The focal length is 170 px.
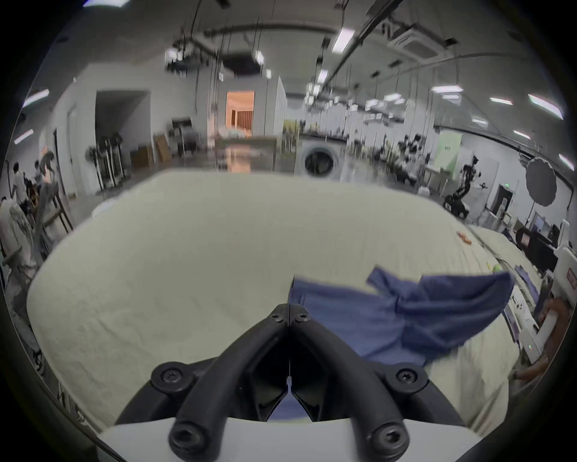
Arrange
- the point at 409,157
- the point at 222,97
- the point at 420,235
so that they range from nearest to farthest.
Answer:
1. the point at 420,235
2. the point at 409,157
3. the point at 222,97

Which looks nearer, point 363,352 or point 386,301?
point 363,352

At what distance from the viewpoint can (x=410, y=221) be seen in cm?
63.0

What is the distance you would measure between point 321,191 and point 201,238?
0.57 metres

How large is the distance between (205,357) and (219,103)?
7.63m

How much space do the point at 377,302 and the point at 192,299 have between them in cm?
34.8

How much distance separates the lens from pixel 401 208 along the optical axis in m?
0.74

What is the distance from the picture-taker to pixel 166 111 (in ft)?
11.68

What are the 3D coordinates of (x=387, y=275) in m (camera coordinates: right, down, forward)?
(0.232, 0.105, 0.350)

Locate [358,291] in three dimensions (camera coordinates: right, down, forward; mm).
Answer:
(140, 121, 314)

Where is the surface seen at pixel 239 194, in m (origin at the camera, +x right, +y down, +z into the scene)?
(-0.200, -0.151, 0.666)

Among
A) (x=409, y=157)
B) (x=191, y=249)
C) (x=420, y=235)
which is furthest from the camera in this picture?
(x=409, y=157)

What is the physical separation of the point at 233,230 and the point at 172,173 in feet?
2.69

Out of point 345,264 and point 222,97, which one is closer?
point 345,264

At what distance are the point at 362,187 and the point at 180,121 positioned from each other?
5.96 m

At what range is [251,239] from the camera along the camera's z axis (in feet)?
1.39

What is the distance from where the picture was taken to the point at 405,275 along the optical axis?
0.36 m

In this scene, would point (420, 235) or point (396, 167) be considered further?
point (396, 167)

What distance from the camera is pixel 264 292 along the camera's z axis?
0.978 feet

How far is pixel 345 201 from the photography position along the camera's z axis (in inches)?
27.82

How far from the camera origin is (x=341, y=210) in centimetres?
63.1

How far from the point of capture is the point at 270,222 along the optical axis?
0.50m

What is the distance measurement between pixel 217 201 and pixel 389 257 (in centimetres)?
59.6
